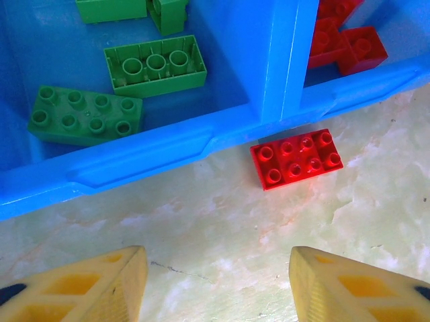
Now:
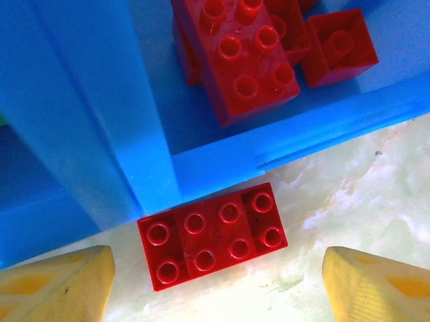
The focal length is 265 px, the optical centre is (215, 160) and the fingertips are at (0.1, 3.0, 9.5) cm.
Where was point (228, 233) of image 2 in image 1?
[306, 156]
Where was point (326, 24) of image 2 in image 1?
[353, 35]
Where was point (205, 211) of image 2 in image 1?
[293, 141]
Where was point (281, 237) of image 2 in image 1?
[339, 160]
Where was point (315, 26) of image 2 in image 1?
[347, 36]
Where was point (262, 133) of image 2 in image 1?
[333, 84]
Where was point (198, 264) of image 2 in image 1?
[292, 172]
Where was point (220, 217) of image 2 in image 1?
[301, 145]
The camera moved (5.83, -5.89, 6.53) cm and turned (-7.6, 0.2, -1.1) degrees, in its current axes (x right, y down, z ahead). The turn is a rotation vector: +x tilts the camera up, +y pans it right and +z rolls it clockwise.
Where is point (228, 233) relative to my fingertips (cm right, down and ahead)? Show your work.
Match in image 1: (306, 156)
Lens distortion: small
Without the rotation = (306, 156) rotated by (7.6, -0.2, 1.1) degrees = (306, 122)
Shift in y = 122 - 233 = -111 px
Pixels from centre = 122 - 160 = -38 px
Depth = (focal length * move down - pixels from centre * move ahead) / shift = (265 * (-5.89) - (-38) * 6.53) / (-111) = (-1560.85 - (-248.14)) / (-111) = -1312.71 / (-111) = 11.8 cm
Right of the camera = (x - centre x) * depth / focal length = (228 - 215) * 11.8 / 265 = 0.6 cm
Down from the camera = (y - centre y) * depth / focal length = (233 - 160) * 11.8 / 265 = 3.3 cm
Offset = (right, down, depth) - fingertips = (0.6, 3.3, 11.8) - (0.1, 3.0, 9.5) = (0.5, 0.3, 2.3) cm
Between the fingers? no
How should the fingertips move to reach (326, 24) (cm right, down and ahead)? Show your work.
Match in image 1: (353, 35)
Lens distortion: small
Without the rotation = (353, 35) rotated by (7.6, -0.2, 1.1) degrees = (365, -8)
Shift in x = 365 - 326 = 39 px
Pixels from centre = 365 - 215 = 150 px
Depth = (focal length * move right - pixels from centre * move ahead) / shift = (265 * 5.83 - 150 * 6.53) / 39 = (1544.95 - 979.5) / 39 = 565.45 / 39 = 14.5 cm
Right of the camera: about 6.2 cm
Down from the camera: about -7.6 cm
Offset = (right, down, depth) - fingertips = (6.2, -7.6, 14.5) - (0.1, 3.0, 9.5) = (6.1, -10.6, 5.0) cm
Between the fingers? no
